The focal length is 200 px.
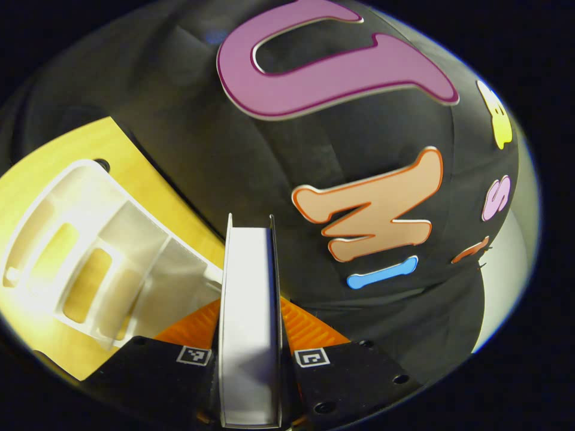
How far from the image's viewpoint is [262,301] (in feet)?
0.34

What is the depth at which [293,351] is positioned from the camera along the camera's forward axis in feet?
0.23

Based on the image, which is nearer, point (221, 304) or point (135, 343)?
point (135, 343)

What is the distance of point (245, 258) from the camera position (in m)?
0.13

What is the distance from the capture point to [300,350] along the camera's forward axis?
65mm

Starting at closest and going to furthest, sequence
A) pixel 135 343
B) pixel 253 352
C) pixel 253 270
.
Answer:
pixel 135 343
pixel 253 352
pixel 253 270

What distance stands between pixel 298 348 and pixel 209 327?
0.163 ft

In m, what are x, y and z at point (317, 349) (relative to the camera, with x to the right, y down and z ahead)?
(0.017, 0.066, 0.064)

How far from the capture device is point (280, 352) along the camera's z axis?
0.237 ft

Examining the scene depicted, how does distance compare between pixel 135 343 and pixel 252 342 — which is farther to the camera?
pixel 252 342

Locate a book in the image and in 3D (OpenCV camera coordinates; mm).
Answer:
(250,310), at (-19, 62, 96)

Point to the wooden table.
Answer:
(50,155)

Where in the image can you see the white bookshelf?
(96,264)

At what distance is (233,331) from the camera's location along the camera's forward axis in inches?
3.30

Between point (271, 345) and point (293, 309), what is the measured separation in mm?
36

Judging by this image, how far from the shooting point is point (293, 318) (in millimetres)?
101

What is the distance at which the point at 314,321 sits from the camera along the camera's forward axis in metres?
0.10

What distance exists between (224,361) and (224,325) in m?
0.03

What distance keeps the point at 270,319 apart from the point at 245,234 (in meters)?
0.07

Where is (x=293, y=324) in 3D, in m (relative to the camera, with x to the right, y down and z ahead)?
(0.006, 0.071, 0.094)
